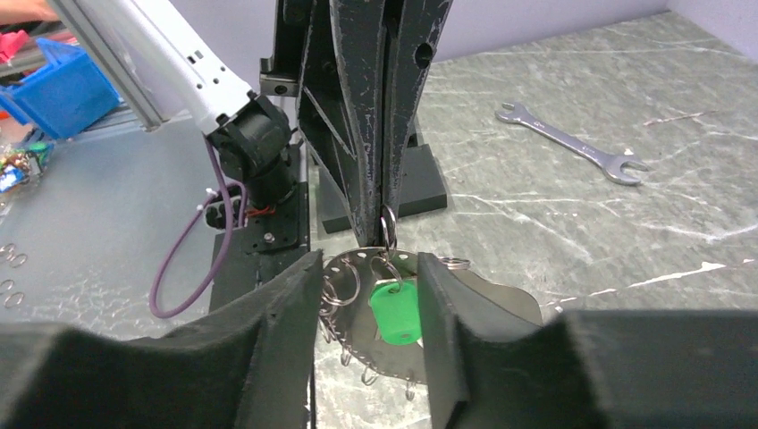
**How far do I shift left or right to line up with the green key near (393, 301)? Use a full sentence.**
The lateral offset of the green key near (393, 301) from the gripper fingertips is 0.9cm to the right.

